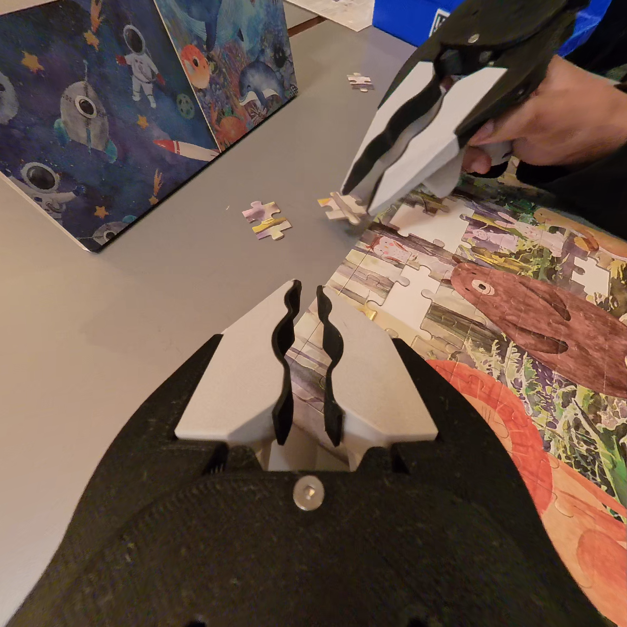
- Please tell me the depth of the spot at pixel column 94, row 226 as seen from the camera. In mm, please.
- 190 millimetres.
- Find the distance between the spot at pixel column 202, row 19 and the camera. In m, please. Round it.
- 0.21 metres.
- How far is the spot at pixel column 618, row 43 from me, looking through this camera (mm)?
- 1045 millimetres.
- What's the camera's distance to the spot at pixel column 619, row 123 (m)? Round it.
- 0.19 metres.
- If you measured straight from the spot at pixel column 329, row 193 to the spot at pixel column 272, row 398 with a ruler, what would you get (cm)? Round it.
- 23 centimetres.
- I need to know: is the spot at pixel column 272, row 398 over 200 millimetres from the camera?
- No.
